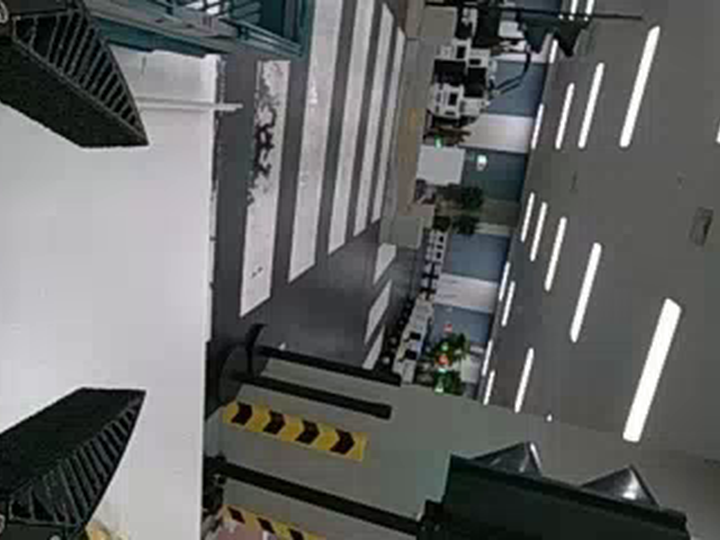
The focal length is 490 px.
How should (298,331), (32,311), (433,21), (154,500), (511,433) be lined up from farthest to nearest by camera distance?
(433,21), (298,331), (511,433), (154,500), (32,311)

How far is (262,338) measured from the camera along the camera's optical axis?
2968 millimetres

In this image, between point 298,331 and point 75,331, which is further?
point 298,331

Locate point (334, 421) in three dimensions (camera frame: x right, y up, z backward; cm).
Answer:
(-14.6, -82.6, -265.1)

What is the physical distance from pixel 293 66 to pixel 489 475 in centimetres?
226.0

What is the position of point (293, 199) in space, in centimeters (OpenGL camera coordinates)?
(-43.3, 45.7, -311.8)

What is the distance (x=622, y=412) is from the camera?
438.2 cm

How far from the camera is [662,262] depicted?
13.728 feet

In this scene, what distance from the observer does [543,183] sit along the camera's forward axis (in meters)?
10.96

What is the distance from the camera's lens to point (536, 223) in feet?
35.25

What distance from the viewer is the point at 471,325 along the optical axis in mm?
13851

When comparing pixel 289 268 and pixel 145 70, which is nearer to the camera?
pixel 145 70

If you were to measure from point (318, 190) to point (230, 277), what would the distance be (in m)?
1.37

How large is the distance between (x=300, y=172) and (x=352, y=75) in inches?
48.68

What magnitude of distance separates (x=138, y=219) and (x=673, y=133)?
508.4 centimetres

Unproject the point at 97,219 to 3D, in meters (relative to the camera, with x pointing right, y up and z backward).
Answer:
(-0.236, 0.046, -0.419)

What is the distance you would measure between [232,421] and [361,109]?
2.98 m

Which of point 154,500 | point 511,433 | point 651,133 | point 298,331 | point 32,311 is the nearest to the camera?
point 32,311

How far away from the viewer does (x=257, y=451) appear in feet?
8.54

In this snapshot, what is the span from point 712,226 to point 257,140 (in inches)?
122.94

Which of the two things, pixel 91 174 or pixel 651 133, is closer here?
pixel 91 174

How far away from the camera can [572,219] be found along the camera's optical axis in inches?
303.80

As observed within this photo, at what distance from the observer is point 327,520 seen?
8.502 feet
